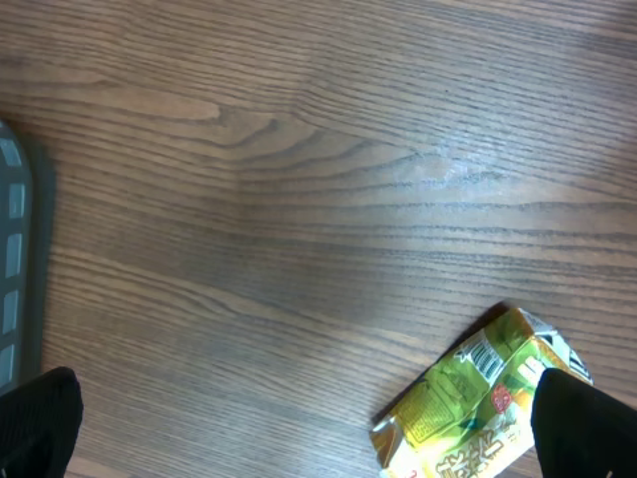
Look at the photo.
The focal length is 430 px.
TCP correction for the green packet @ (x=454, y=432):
9.4 cm to the right, 14.4 cm down
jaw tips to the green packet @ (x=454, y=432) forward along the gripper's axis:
10.9 cm
